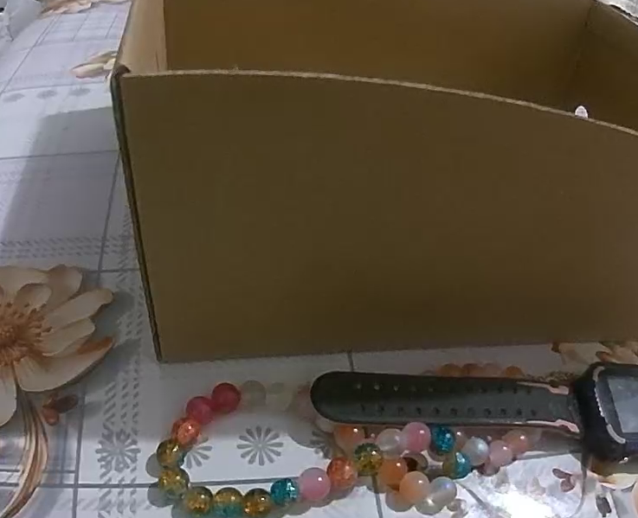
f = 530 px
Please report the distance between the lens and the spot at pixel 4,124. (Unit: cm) Approximately 29.3 cm.
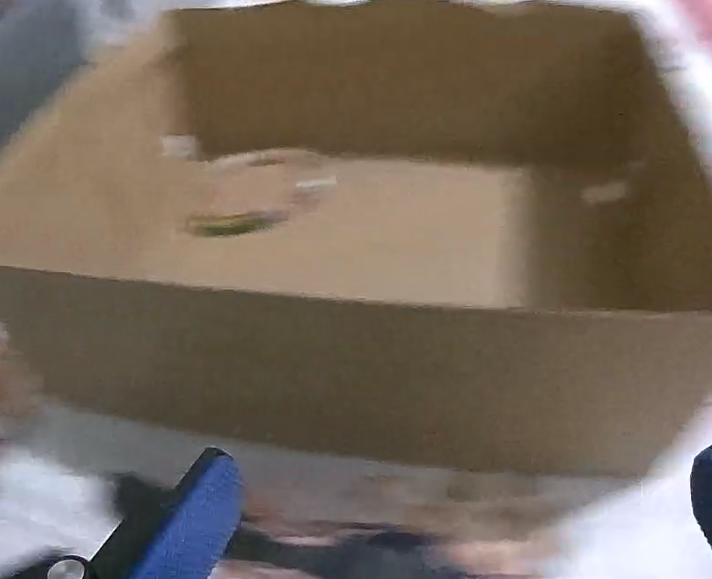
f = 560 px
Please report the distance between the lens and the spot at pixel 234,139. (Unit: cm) Approximately 38.2 cm.
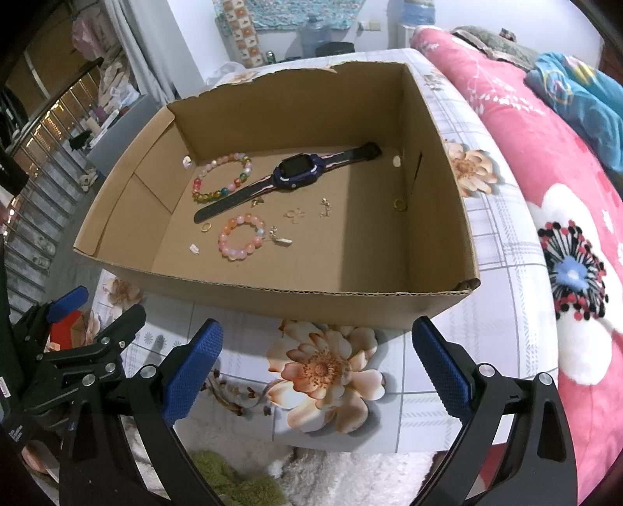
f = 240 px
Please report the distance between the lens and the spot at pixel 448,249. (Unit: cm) Approximately 10.2 cm.
